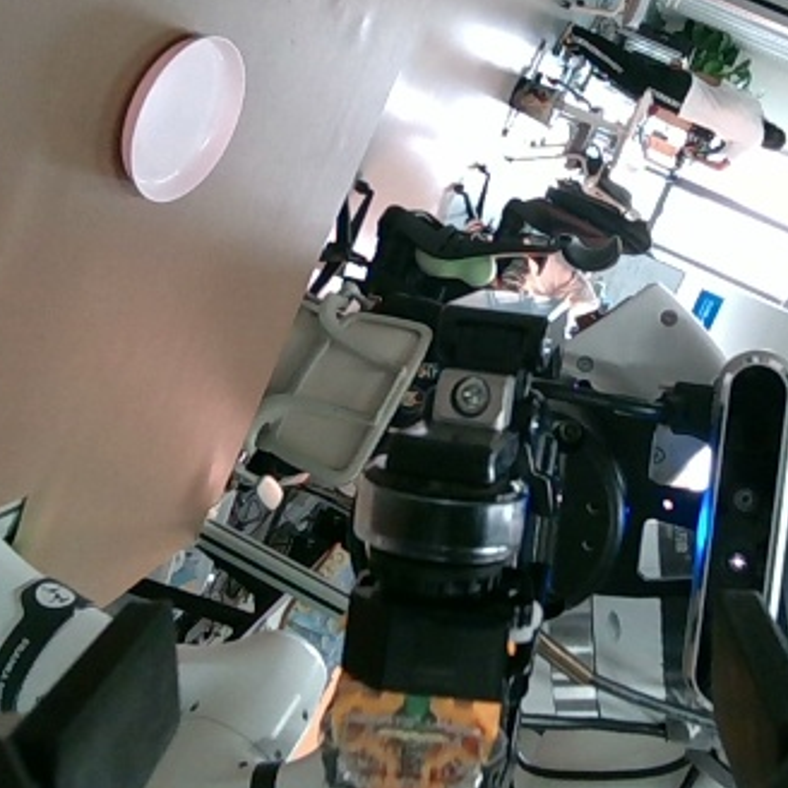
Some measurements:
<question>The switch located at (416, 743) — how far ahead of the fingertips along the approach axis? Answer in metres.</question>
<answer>Estimated 0.090 m.</answer>
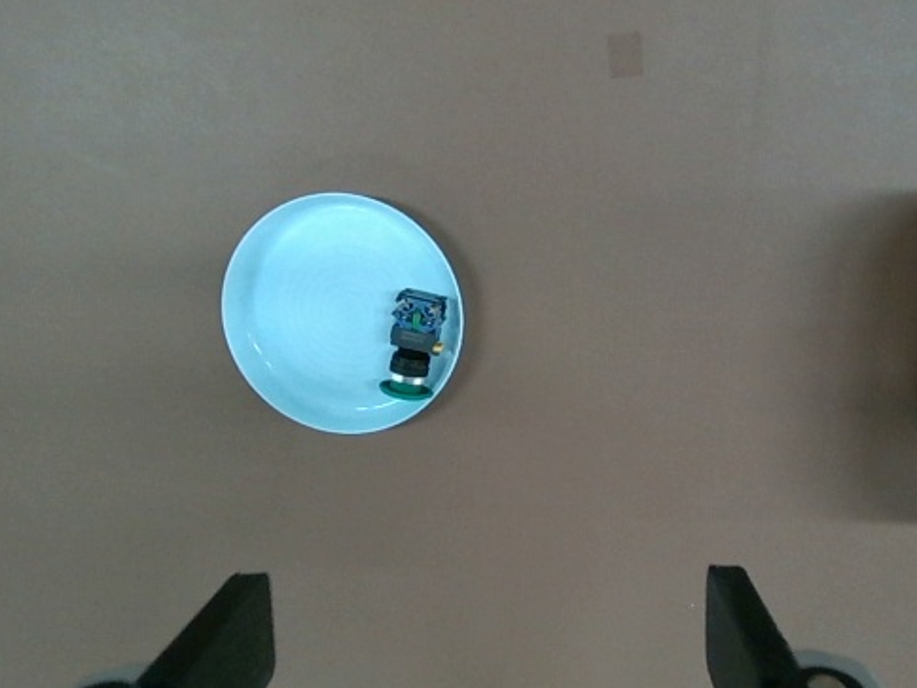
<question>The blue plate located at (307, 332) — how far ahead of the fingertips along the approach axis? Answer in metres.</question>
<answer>Estimated 0.406 m.</answer>
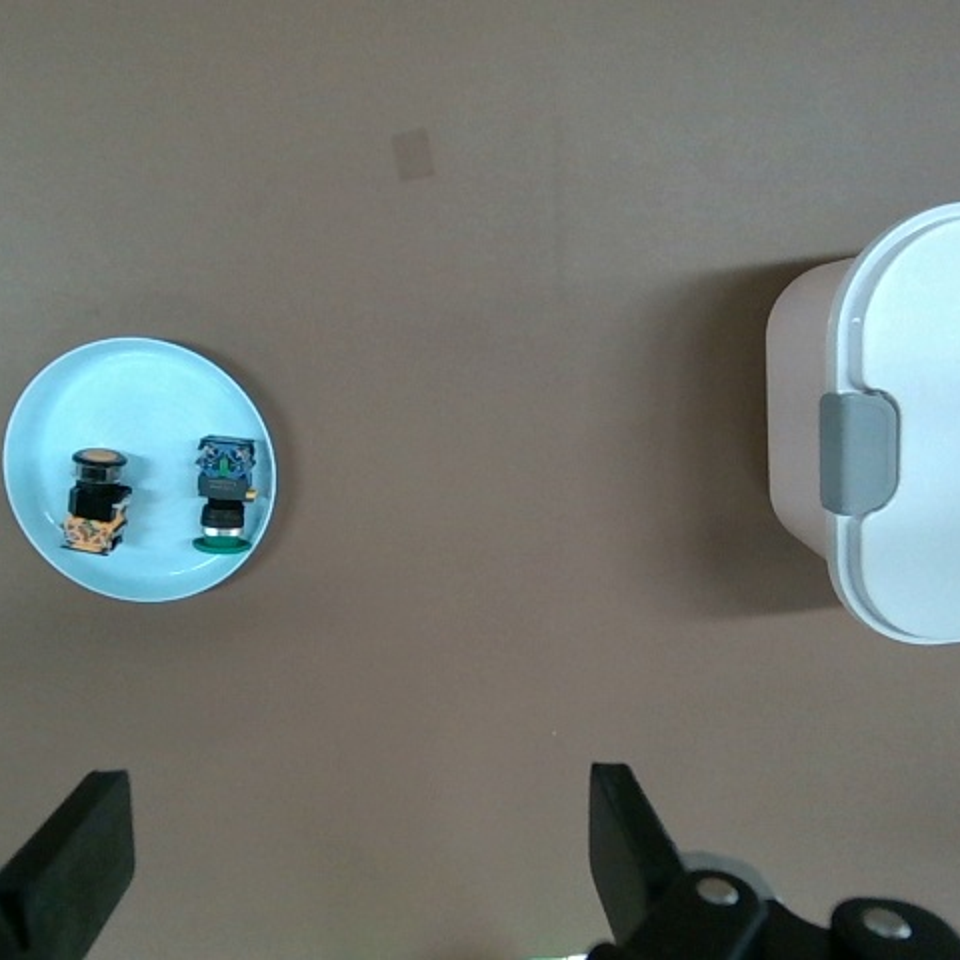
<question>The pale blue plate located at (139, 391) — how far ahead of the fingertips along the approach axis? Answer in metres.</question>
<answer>Estimated 0.376 m.</answer>
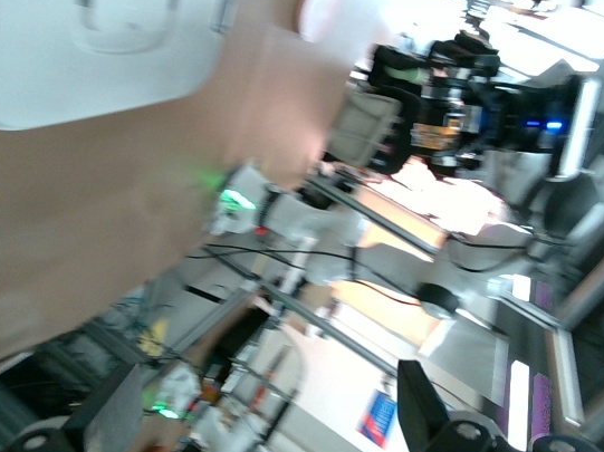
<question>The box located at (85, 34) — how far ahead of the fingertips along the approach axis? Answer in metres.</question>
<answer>Estimated 0.252 m.</answer>
